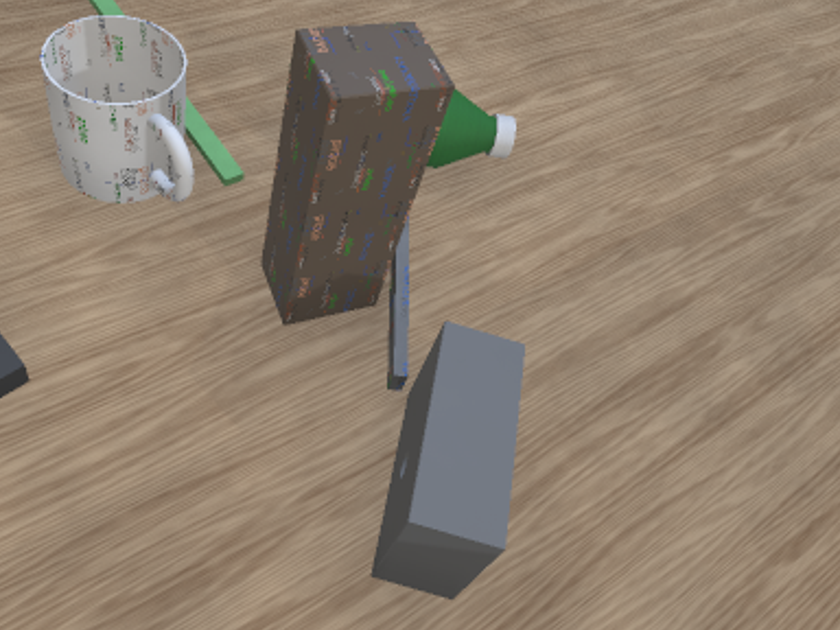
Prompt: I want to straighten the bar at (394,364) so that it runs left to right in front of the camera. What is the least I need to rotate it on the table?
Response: 90 deg.

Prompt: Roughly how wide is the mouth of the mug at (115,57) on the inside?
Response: 7.5cm.

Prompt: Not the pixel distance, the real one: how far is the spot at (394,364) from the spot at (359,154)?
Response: 13.4cm.

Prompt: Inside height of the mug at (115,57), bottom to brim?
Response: 8.0cm.

